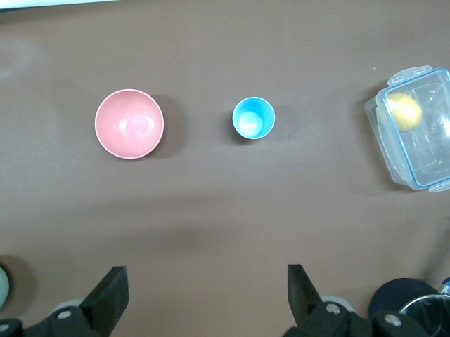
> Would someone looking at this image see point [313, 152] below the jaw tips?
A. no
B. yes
A
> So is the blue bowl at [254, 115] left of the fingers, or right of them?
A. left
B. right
B
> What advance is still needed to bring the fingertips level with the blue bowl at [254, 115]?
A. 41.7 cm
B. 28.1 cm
A
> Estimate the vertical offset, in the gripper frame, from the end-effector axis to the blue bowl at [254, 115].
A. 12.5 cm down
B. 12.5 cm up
B
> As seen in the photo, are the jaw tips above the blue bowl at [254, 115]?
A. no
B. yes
A
